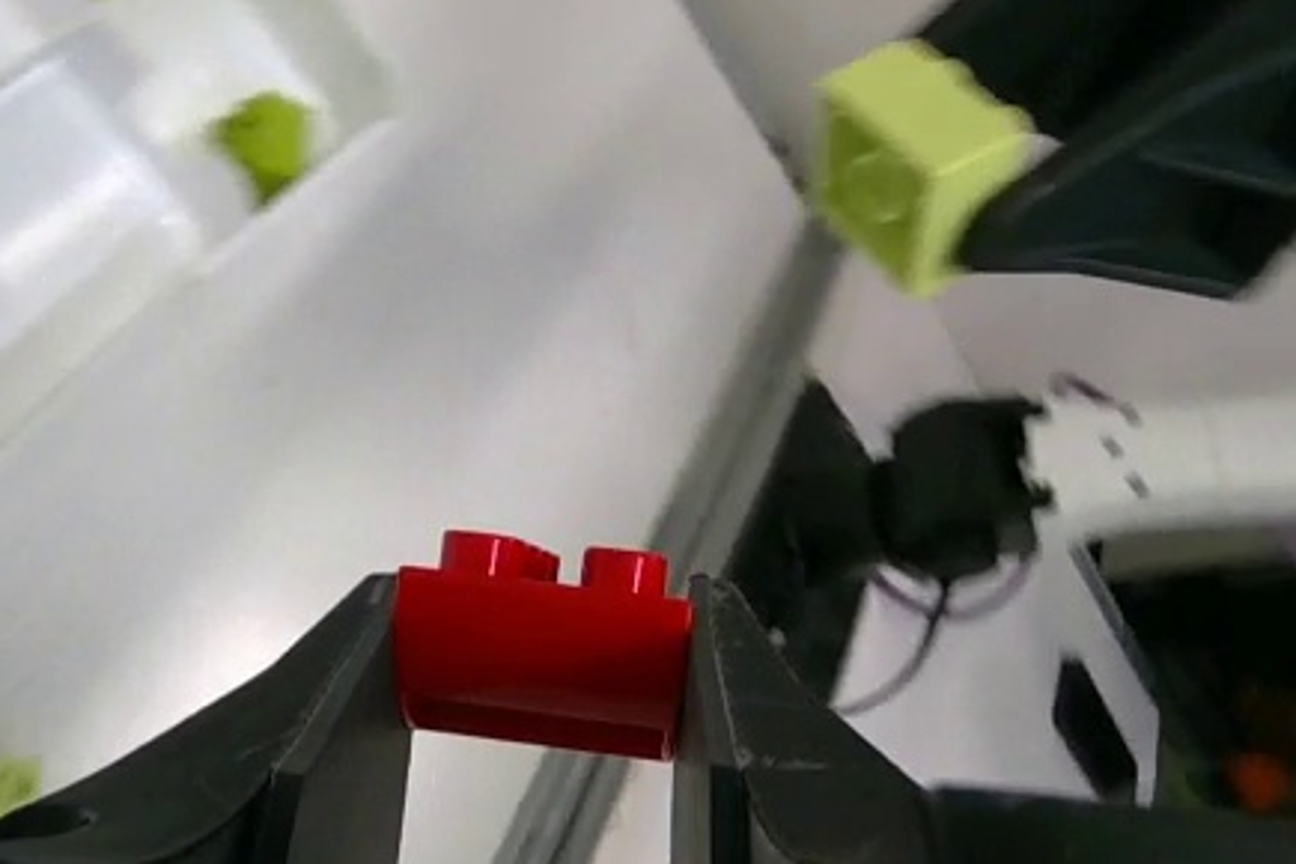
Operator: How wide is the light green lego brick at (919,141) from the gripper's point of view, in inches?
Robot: 1.4
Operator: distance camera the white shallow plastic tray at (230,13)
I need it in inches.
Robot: 17.9
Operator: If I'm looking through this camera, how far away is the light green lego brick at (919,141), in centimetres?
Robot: 19.6
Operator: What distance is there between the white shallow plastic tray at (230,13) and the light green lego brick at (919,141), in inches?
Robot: 13.6
